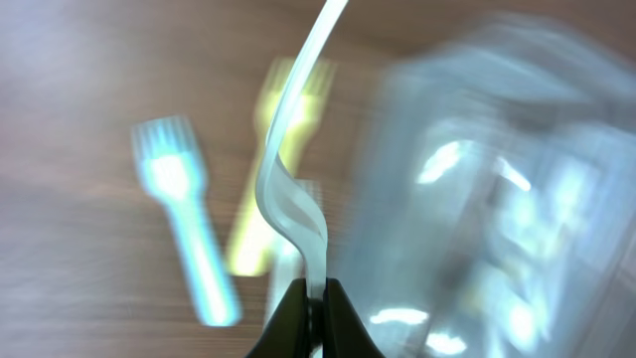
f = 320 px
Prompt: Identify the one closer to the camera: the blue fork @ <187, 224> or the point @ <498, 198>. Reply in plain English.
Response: Of the blue fork @ <187, 224> and the point @ <498, 198>, nearest the camera position is the blue fork.

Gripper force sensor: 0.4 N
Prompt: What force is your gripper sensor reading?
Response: My gripper force sensor reads 0.4 N.

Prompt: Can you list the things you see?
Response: plastic utensils, clear container, brown table

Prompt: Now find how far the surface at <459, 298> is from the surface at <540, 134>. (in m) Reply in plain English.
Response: The 3D distance between the surface at <540, 134> and the surface at <459, 298> comes to 0.169 m.

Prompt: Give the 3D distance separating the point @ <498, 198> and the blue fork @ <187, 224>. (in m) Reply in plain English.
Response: The vector from the point @ <498, 198> to the blue fork @ <187, 224> has a length of 0.263 m.

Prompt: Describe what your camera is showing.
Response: A black gripper holds a pale utensil above a brown surface with several colourful plastic utensils and a clear container on it.

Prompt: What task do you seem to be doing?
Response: moving plastic utensils

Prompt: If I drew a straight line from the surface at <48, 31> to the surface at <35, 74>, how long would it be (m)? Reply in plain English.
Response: The Euclidean distance from the surface at <48, 31> to the surface at <35, 74> measures 0.024 m.

